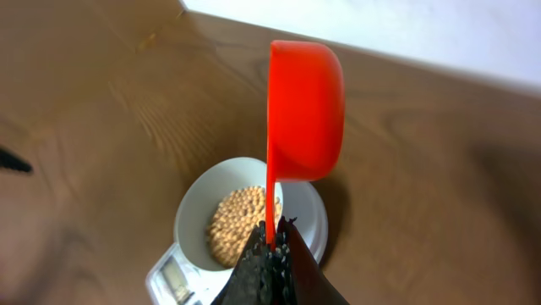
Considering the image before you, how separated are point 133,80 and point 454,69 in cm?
73.3

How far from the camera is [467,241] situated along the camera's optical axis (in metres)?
0.247

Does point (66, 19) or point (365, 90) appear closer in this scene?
point (365, 90)

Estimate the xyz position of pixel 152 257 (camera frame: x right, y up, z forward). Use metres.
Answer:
(-0.160, -0.147, 0.379)

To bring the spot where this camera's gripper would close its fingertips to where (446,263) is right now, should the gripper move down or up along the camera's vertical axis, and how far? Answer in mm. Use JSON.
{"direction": "down", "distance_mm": 66}

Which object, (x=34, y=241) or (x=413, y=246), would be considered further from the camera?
(x=34, y=241)

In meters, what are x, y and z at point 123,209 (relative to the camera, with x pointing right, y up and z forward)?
(-0.243, -0.099, 0.460)

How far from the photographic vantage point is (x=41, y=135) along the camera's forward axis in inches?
31.07

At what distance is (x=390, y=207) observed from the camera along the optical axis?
29.1 cm

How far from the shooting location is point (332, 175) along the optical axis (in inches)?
13.39

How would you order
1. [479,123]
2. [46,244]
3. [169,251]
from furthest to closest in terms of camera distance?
[46,244] > [169,251] > [479,123]

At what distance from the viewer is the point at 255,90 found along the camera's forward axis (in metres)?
0.501

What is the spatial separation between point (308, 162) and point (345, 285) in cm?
22.3

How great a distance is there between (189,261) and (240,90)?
0.344 m

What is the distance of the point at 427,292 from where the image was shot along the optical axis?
9.38 inches

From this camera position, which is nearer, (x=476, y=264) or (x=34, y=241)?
(x=476, y=264)

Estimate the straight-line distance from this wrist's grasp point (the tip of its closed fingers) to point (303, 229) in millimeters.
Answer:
188

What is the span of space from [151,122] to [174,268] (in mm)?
350

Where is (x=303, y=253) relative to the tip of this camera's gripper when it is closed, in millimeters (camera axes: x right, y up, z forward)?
(9, 8, -23)

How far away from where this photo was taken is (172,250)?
0.347 metres

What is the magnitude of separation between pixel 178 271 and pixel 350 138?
0.270 metres

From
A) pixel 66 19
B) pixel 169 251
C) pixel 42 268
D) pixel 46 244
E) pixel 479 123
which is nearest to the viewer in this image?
pixel 479 123

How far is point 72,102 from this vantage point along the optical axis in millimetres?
813

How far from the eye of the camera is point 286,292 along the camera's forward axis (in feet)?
0.201

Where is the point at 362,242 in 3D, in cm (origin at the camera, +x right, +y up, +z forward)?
(9.8, -9.4, 28.3)

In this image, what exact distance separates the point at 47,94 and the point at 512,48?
39.82 inches

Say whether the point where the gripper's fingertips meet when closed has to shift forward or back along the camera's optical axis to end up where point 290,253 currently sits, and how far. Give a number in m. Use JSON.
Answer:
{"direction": "back", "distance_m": 0.022}
